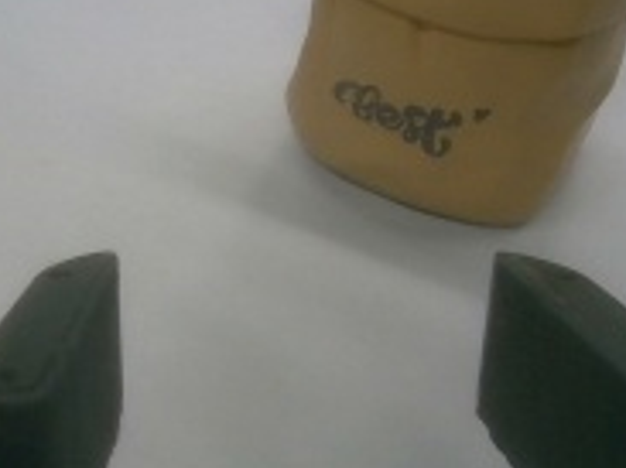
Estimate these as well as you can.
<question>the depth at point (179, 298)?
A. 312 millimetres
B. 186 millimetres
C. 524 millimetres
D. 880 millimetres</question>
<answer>B.</answer>
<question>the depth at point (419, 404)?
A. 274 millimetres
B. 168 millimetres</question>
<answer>B.</answer>
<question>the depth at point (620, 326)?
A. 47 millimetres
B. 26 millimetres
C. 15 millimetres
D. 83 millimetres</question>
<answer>D.</answer>
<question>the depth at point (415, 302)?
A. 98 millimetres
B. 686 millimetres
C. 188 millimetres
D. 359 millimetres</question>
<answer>C.</answer>
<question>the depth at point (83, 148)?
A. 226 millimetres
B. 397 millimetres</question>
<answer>A.</answer>
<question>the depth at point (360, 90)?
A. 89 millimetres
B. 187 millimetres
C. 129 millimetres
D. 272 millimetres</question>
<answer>B.</answer>
